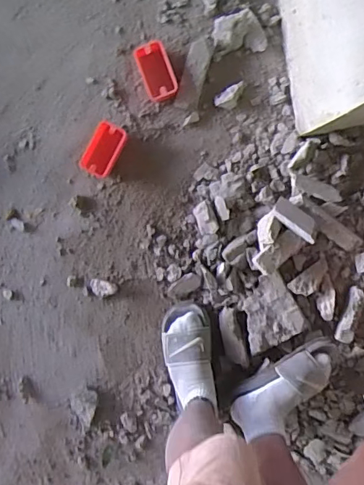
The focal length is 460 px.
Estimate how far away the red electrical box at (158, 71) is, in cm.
96.0
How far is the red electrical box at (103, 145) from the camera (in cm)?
97.9
